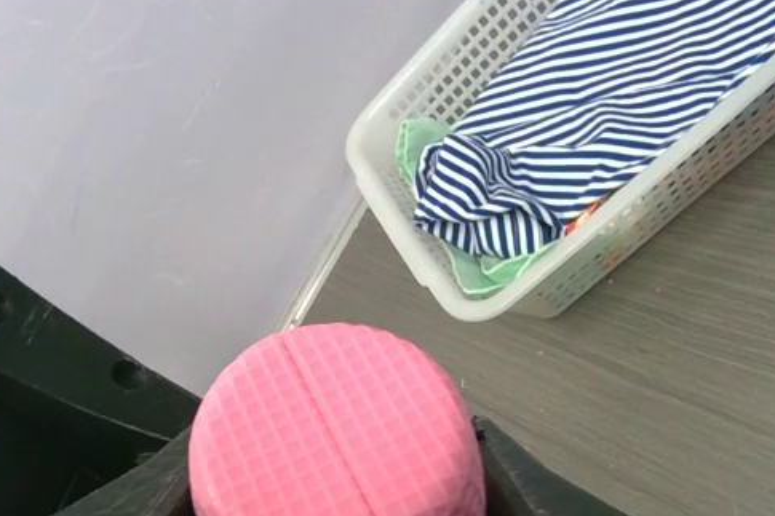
In this image, is the pink mic at (337,494) less than 12 cm from the tips of the fingers? (Y/N)

Y

